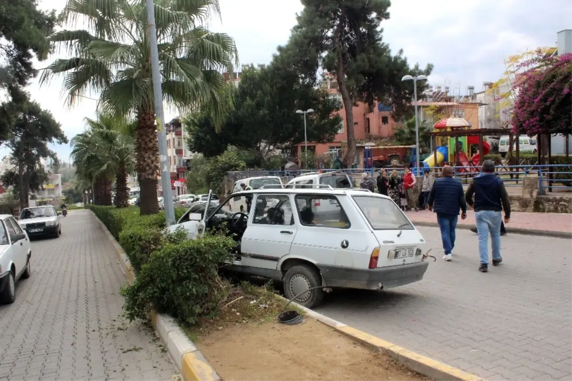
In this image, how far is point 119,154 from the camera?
22.9 meters

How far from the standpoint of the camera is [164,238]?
6469mm

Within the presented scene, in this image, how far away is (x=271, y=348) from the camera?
15.0ft

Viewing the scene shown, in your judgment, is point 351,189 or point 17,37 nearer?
point 351,189

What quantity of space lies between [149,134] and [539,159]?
15.4 meters

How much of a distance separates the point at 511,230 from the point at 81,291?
10.7 m

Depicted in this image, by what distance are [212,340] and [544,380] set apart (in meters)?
3.08

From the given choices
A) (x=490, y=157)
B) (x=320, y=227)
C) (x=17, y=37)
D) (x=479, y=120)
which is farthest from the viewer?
(x=479, y=120)

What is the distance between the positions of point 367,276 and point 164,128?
599 cm

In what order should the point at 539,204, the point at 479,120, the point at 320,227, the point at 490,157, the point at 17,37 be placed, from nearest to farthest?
the point at 320,227 < the point at 539,204 < the point at 17,37 < the point at 490,157 < the point at 479,120

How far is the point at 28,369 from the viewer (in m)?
4.89

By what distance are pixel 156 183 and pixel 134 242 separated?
640 centimetres

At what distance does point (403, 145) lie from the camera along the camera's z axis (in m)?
44.8

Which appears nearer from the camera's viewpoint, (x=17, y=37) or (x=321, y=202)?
(x=321, y=202)

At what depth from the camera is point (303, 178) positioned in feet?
55.0

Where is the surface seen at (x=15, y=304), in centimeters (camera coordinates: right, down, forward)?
(-459, 194, 797)

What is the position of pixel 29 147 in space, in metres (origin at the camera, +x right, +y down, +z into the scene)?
(-28.05, -4.70, 51.34)

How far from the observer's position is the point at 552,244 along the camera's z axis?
10.6m

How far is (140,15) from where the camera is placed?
38.3ft

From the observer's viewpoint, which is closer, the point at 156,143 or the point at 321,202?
the point at 321,202

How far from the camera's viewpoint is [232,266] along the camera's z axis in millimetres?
7262

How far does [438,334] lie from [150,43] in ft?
26.6

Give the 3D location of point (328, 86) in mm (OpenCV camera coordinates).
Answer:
(5192, -12789, 57719)
